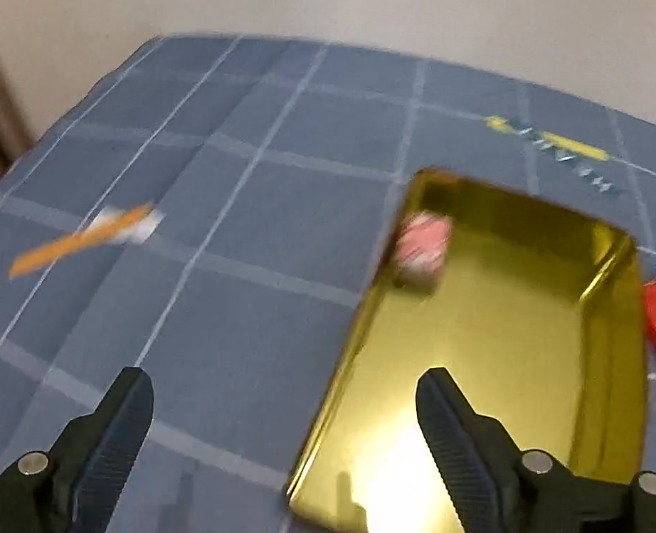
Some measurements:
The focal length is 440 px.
Operator: Estimate the camera's range to the pink snack packet at column 422, row 240. Report lengths in inches.
Robot: It's 11 inches away.
Operator: From this vantage point, how far off is the shiny gold tray at column 536, row 346, in inches?
Robot: Roughly 10 inches.
Operator: From where this photo was taken, how far away is the spot at pixel column 536, row 396, in inches?
Robot: Depth: 10 inches.
Operator: Estimate how far the shiny gold tray at column 536, row 346 lies from the pink snack packet at column 422, row 240 in the physical scene. Report lengths in inches.
Robot: Roughly 4 inches in a straight line.
Operator: What's the camera's distance to the spot at pixel column 479, row 191, in inches?
Robot: I'd say 12 inches.
Operator: What's the camera depth reading for the spot at pixel column 505, row 282, in inches?
Robot: Depth: 12 inches.
Operator: the depth at the spot at pixel column 501, row 455, in inches?
Robot: I'd say 3 inches.
Operator: Please tell me the depth of the spot at pixel column 373, row 373 as seen from the camera. Report lengths in inches.
Robot: 10 inches, roughly.
